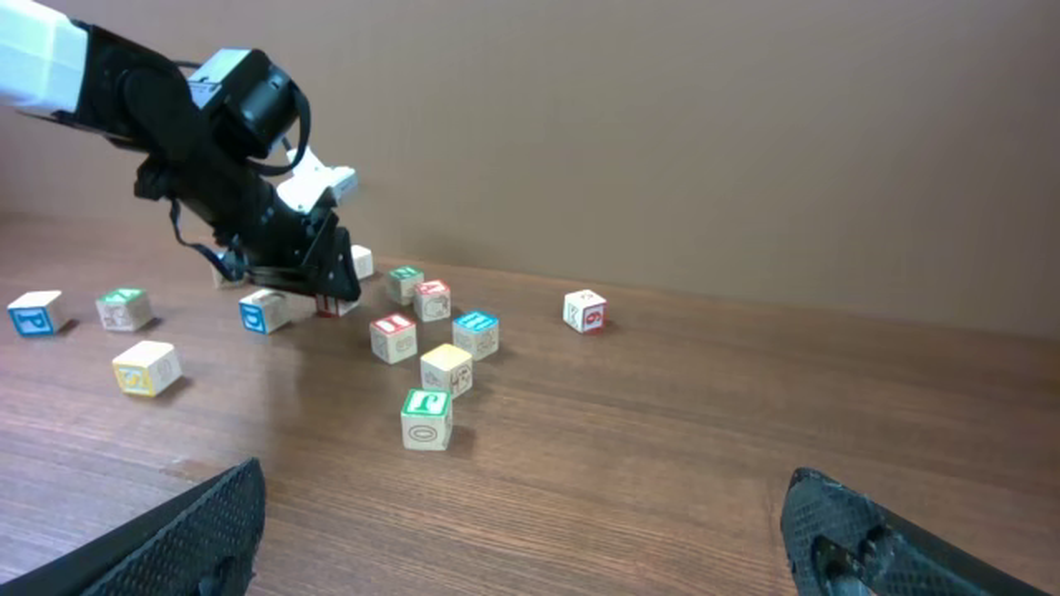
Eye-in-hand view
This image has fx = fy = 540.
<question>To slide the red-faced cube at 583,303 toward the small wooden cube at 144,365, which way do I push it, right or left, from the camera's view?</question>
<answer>Left.</answer>
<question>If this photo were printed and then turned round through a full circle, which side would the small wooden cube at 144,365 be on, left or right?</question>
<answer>Left.</answer>
